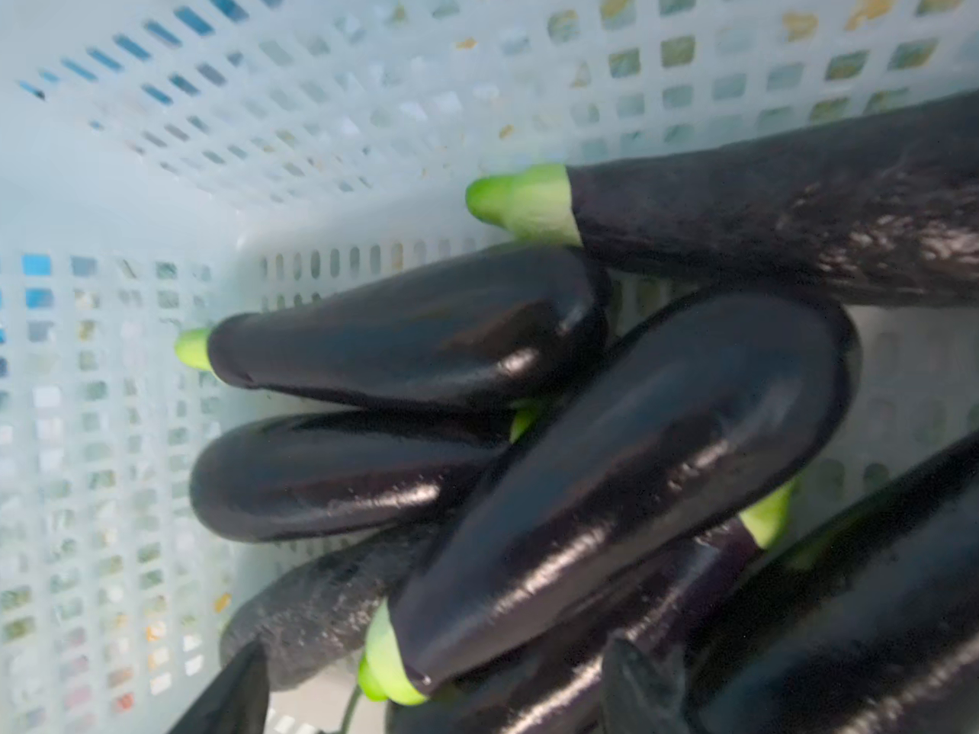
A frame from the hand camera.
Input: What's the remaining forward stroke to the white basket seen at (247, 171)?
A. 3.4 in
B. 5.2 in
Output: B.
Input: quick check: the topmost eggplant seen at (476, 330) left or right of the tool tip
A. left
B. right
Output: B.
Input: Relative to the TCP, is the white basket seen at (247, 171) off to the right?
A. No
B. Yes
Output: A.
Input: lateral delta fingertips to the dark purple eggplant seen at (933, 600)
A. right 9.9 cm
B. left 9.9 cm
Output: A.
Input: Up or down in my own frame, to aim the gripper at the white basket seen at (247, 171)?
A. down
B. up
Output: B.
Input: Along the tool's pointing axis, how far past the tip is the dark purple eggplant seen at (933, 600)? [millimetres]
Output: 9 mm
